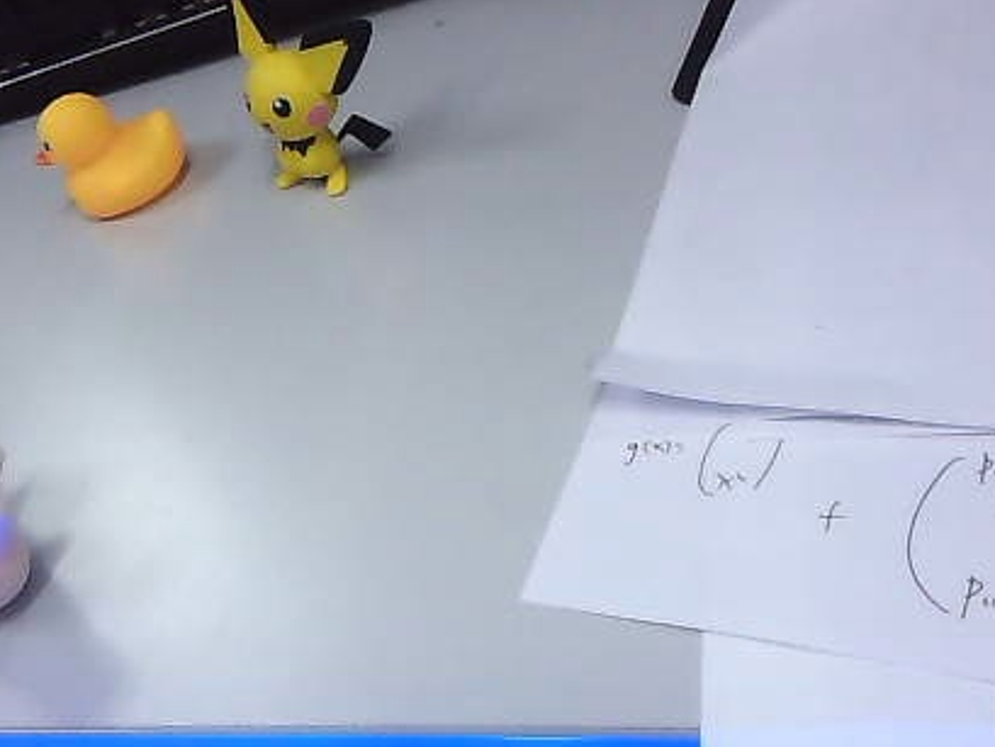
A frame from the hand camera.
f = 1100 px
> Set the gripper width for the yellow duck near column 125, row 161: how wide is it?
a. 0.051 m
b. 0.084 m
a
